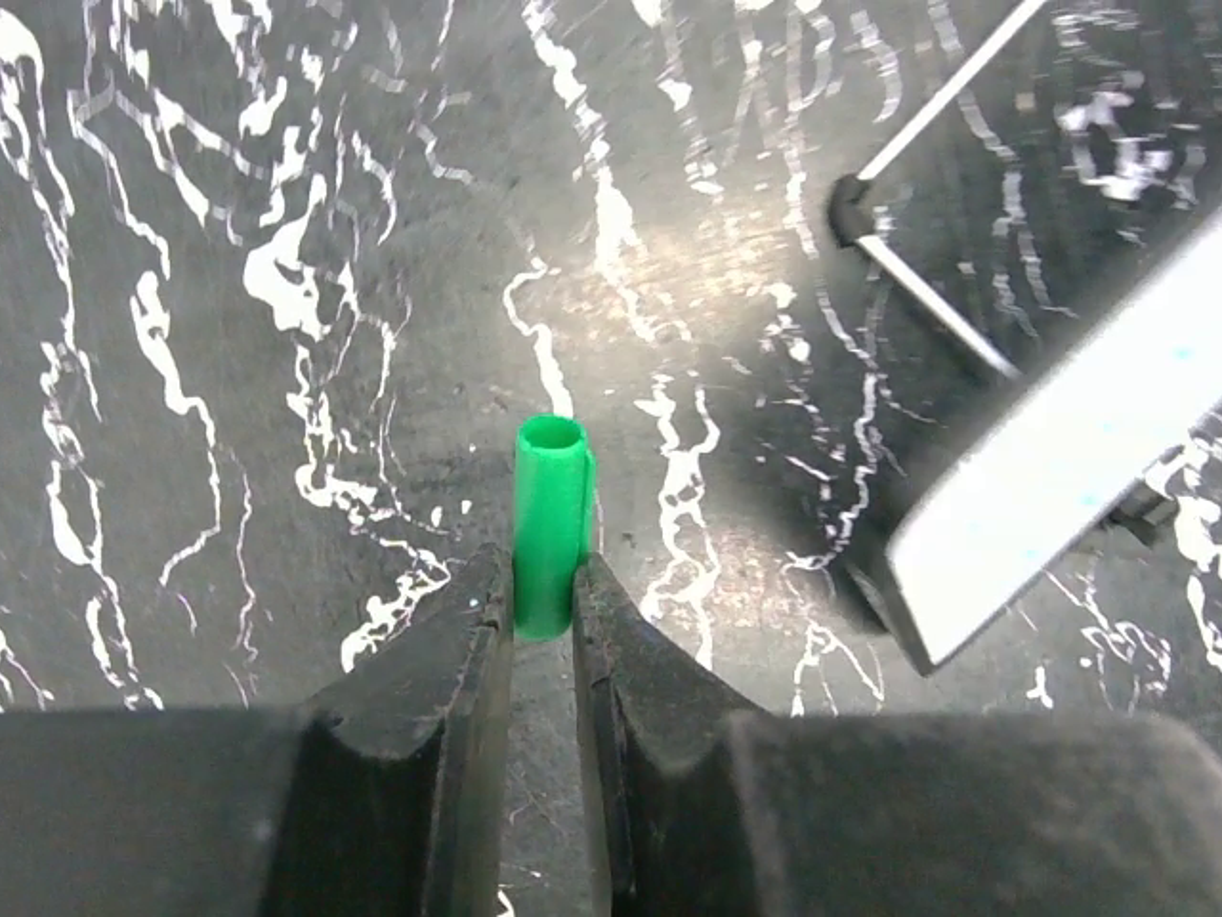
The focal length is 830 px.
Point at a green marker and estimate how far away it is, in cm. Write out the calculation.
Location: (554, 476)
Opposite edges: (513, 526), (592, 528)
Span in pixels = sqrt((592 - 513)^2 + (528 - 526)^2) = 79 px
Physical span: about 1.3 cm
Depth = focal length * physical span / span in pixels = 830 * 1.3 / 79 = 13.7 cm
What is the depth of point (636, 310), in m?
0.31
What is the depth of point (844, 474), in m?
0.31
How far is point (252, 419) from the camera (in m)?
0.31
